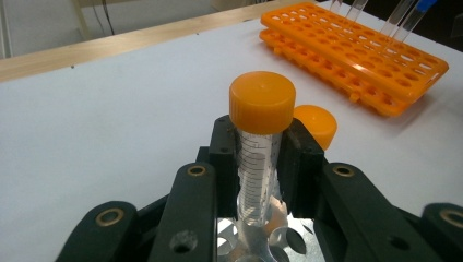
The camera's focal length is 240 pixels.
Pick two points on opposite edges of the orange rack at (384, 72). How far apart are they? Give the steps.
Physical size ≈ 23.6 cm
Opposite edges: (261, 21), (424, 92)
Apparent size = √((424 − 261)² + (92 − 21)²) = 178 px
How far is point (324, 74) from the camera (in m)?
0.327
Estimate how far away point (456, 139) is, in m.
0.285
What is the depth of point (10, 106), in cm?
26.4
